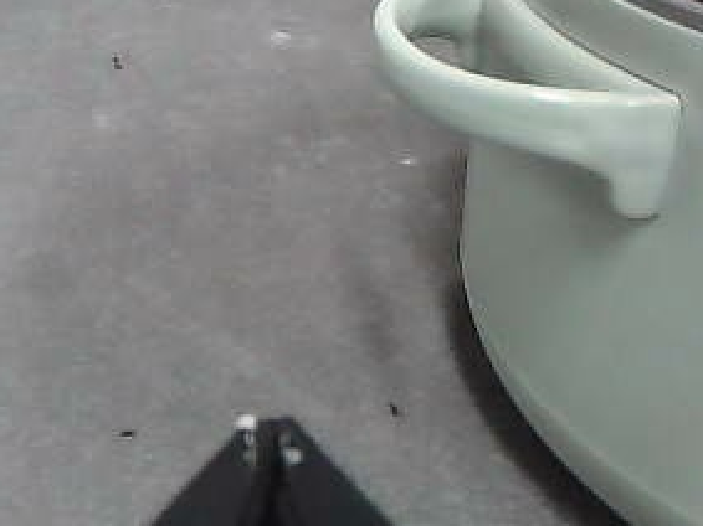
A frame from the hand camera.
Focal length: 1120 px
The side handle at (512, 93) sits 0.196 meters from the camera.
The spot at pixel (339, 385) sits 0.321 meters from the camera.
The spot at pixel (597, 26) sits 0.210 meters from the camera.
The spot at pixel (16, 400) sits 0.317 meters from the camera.
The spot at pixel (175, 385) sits 0.322 meters from the camera.
